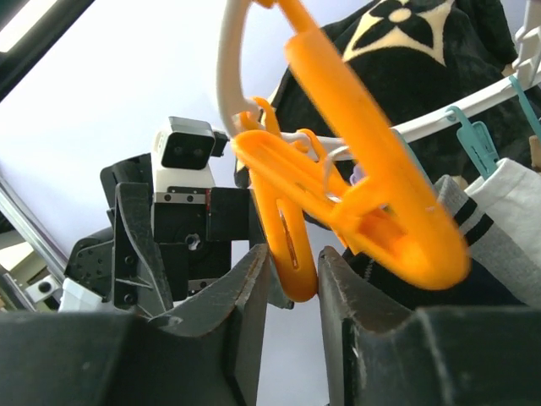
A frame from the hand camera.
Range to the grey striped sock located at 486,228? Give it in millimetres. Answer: 273 mm
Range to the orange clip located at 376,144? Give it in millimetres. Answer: 86 mm
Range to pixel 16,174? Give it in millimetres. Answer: 773 mm
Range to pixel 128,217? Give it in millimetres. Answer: 285 mm
